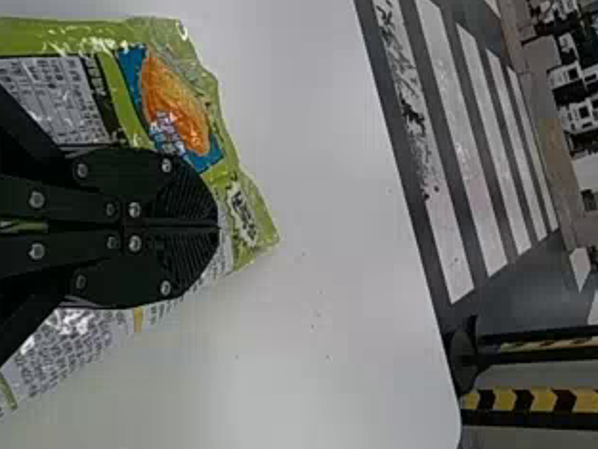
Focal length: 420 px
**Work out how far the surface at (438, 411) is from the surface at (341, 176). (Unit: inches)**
approximately 11.5 in

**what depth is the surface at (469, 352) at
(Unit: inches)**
approximately 87.7 in

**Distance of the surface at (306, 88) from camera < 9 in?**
no

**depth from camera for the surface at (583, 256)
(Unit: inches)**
approximately 254.6 in

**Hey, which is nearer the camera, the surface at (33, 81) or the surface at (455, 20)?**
the surface at (33, 81)

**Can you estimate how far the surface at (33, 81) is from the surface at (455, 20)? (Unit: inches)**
approximately 169.1 in

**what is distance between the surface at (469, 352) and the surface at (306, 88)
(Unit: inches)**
approximately 87.1 in

